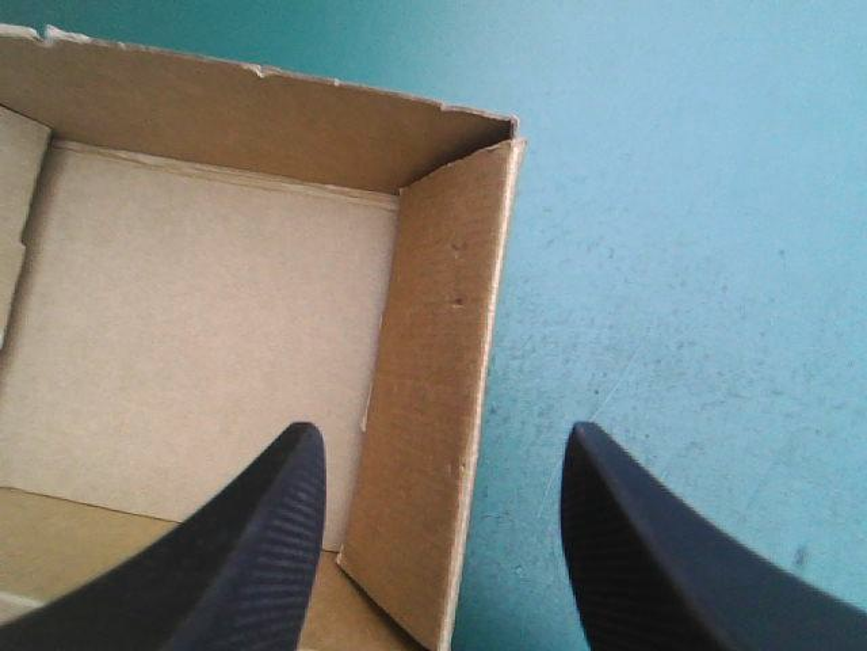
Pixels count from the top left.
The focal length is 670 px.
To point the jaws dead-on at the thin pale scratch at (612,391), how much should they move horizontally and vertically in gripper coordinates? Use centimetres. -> 8.7 to the right; 8.8 down
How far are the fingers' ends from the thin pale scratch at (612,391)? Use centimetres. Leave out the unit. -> 22.6
